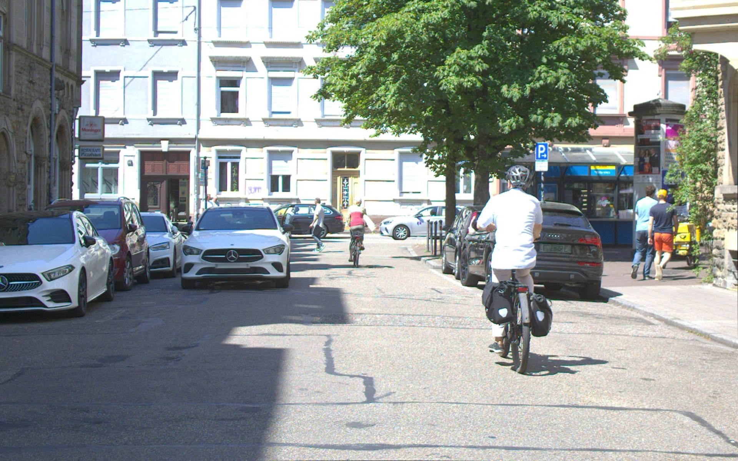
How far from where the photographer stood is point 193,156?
60462 mm

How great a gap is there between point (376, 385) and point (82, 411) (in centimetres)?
244

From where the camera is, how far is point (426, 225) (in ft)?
171

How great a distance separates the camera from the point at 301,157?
6064 cm

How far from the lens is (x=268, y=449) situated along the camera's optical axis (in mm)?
7910

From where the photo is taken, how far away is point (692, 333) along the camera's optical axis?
1628cm

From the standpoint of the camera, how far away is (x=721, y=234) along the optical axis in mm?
24662

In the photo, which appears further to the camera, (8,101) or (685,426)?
(8,101)

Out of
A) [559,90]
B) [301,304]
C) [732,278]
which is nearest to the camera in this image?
[301,304]

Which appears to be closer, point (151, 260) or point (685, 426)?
point (685, 426)

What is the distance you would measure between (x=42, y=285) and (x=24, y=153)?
1770cm

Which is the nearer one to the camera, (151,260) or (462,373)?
(462,373)

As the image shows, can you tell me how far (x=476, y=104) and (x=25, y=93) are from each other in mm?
11412

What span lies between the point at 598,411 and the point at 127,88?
5284 centimetres

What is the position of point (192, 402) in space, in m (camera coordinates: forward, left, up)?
(9.88, 1.31, -1.32)

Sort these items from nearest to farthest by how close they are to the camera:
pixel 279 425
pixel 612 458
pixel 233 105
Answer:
pixel 612 458 < pixel 279 425 < pixel 233 105

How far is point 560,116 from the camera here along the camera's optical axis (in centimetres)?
3135

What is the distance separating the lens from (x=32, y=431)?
8.69 meters

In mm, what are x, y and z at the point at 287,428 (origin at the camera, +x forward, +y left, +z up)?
(8643, 518, -1326)

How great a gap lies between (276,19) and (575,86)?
30679 mm

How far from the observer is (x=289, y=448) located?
800cm

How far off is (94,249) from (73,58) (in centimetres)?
2339

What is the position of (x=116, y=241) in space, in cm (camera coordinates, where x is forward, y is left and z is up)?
(1987, 378, -24)
